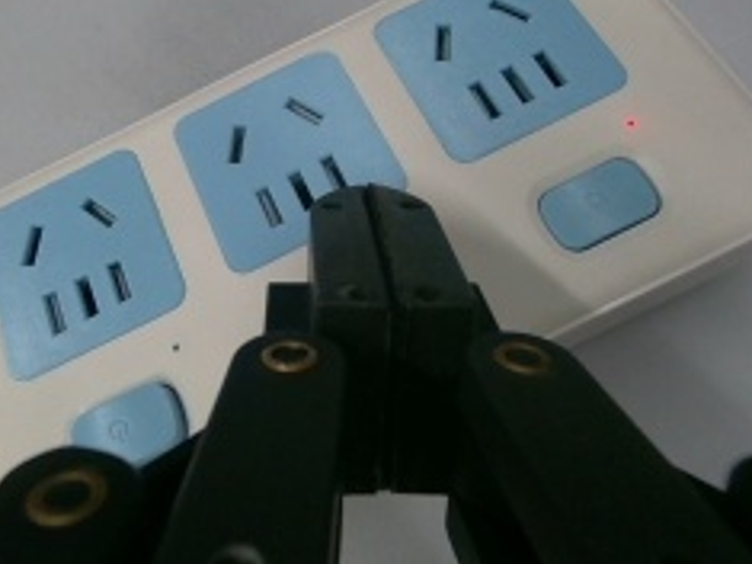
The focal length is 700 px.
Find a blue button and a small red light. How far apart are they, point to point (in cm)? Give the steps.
Blue button: pixel (596, 203), depth ≈ 11.3 cm
Small red light: pixel (632, 126), depth ≈ 11.6 cm
Offset in the image plane ≈ 1.5 cm
Depth offset = 11.6 − 11.3 = 0.3 cm
Straight-line distance = √(offset in the image plane² + depth offset²) = √(1.5² + 0.3²) = 1.5 cm
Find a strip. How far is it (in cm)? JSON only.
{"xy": [254, 306], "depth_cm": 11.5}
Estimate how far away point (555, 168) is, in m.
0.12
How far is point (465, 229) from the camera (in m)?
0.12
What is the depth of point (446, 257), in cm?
8.1
